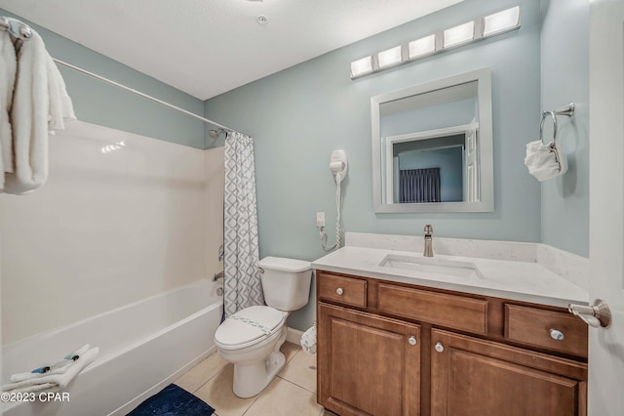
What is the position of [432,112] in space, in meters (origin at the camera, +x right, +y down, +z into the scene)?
(0.78, -0.61, 1.39)

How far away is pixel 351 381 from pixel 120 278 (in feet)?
6.42

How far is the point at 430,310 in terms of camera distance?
3.10 feet

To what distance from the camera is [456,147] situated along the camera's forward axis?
134 centimetres

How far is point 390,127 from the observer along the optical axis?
151 centimetres

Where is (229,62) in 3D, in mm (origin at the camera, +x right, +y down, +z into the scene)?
(-692, -1225, 1813)

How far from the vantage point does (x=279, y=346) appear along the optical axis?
1.67 meters

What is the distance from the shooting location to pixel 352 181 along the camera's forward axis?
165 centimetres

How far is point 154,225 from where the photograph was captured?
2033 mm

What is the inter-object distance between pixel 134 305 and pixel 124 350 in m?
0.71

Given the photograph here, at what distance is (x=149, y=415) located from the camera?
1.27 meters

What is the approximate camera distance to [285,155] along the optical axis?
1.93m

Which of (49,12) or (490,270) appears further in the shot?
(49,12)

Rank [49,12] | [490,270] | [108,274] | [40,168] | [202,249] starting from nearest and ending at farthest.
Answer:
[40,168] < [490,270] < [49,12] < [108,274] < [202,249]

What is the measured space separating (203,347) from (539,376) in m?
2.03

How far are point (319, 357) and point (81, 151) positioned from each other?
7.20 feet

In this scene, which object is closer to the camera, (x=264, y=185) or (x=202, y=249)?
(x=264, y=185)

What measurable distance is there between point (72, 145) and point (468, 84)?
2703mm

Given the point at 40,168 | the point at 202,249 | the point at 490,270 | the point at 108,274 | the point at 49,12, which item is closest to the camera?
the point at 40,168

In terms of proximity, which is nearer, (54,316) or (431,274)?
(431,274)

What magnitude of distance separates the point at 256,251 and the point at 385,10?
201cm

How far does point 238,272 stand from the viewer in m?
1.93

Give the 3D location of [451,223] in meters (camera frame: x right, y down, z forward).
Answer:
(0.88, 0.09, 1.36)
